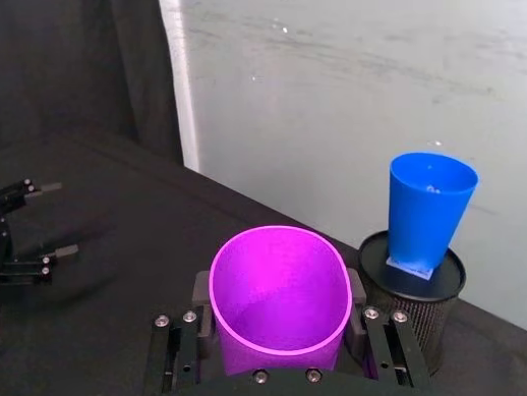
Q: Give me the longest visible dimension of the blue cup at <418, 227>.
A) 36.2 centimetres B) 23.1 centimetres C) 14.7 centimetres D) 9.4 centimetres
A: D) 9.4 centimetres
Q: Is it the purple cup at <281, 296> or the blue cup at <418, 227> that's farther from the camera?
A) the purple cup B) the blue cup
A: B) the blue cup
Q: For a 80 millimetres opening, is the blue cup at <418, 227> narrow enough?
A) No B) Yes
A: B) Yes
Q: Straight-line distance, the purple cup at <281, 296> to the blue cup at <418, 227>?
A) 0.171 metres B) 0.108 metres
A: A) 0.171 metres
